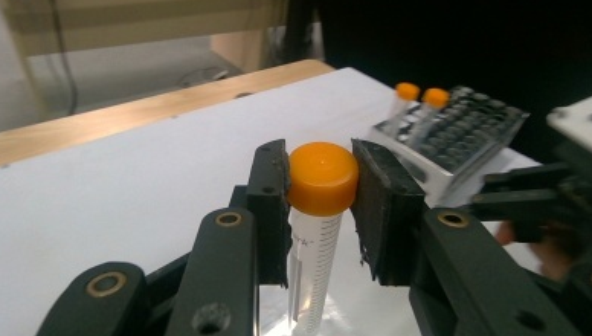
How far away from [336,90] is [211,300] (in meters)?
0.59

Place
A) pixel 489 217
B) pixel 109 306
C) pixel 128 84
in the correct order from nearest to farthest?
pixel 109 306 → pixel 489 217 → pixel 128 84

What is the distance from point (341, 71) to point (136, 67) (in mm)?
1754

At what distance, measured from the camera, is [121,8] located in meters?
1.34

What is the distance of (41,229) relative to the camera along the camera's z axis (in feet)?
0.97

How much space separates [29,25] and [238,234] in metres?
1.56

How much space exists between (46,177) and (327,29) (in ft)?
4.70

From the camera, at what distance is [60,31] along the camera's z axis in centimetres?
122.9

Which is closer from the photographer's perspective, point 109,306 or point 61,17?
point 109,306

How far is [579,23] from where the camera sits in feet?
2.50

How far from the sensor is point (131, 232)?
12.24 inches

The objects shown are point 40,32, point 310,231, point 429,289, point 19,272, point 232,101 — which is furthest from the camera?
point 40,32

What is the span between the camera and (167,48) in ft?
7.54

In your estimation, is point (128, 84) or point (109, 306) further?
point (128, 84)

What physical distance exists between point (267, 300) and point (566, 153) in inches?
7.68

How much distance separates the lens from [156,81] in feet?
6.25

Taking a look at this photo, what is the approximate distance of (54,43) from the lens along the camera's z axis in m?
1.24

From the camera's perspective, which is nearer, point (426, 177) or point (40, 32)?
point (426, 177)

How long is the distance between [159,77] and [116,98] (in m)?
0.33

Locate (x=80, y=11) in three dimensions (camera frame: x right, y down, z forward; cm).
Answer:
(-83.5, -60.5, 123.5)

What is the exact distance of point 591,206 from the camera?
20.1 cm

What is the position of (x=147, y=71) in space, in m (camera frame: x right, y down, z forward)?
(-0.914, -0.595, 1.989)

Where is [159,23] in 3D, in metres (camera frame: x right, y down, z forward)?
(-0.632, -0.667, 1.495)
